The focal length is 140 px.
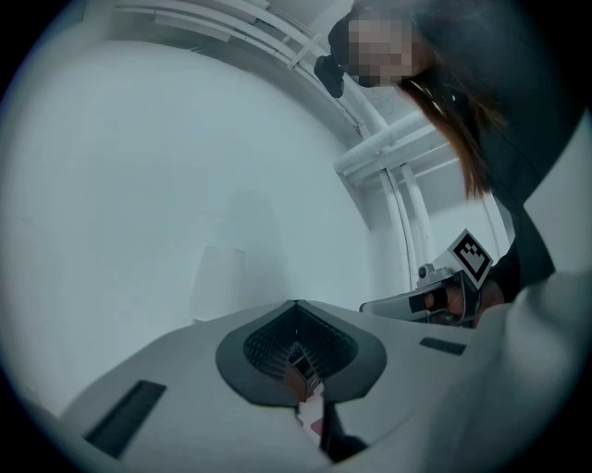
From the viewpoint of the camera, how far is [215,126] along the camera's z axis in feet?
1.685

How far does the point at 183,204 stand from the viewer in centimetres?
39.6

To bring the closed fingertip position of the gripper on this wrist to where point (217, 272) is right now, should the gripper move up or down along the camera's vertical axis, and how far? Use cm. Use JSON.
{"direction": "down", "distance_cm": 3.3}

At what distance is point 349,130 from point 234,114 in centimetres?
162.0

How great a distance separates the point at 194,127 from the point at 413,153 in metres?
1.428

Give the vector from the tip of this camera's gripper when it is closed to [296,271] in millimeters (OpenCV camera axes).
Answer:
(-3, 110, 523)

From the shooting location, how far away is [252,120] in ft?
2.181

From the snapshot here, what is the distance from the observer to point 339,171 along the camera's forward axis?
113.6cm

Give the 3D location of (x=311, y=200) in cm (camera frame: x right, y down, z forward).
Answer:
(9.5, -21.6, 81.6)

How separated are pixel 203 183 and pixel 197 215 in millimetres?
133

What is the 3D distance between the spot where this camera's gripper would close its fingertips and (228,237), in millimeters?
448

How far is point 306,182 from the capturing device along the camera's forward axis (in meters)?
0.828

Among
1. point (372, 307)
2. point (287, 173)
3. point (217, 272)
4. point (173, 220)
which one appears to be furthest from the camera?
point (287, 173)

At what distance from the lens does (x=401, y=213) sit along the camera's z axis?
2.915 feet

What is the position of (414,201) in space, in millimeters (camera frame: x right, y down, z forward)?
(868, -249, 818)

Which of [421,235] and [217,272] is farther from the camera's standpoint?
[421,235]

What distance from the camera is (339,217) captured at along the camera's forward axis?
3.169 ft

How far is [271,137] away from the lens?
2.396 feet

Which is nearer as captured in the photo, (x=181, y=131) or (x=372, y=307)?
(x=372, y=307)

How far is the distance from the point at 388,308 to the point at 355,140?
1.931 meters

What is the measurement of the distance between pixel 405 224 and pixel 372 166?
57.3cm

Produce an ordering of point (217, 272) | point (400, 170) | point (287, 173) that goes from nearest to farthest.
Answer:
point (217, 272), point (287, 173), point (400, 170)

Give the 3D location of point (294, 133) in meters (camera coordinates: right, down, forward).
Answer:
(-0.006, -0.754, 0.889)

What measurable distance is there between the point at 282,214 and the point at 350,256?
590 millimetres

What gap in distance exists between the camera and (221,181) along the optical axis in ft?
1.640

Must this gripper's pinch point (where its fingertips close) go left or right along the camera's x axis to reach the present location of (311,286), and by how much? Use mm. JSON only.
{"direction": "right", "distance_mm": 71}

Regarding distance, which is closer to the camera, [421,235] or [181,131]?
[181,131]
